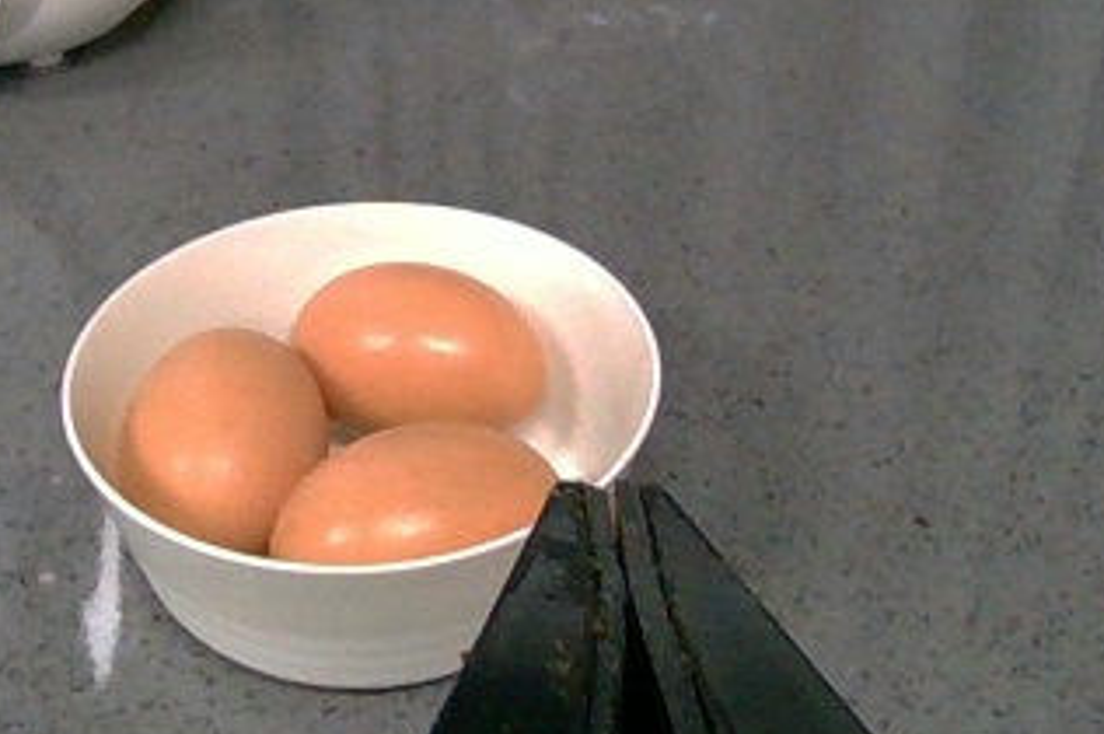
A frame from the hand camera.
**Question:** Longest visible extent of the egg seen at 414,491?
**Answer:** close to 51 millimeters

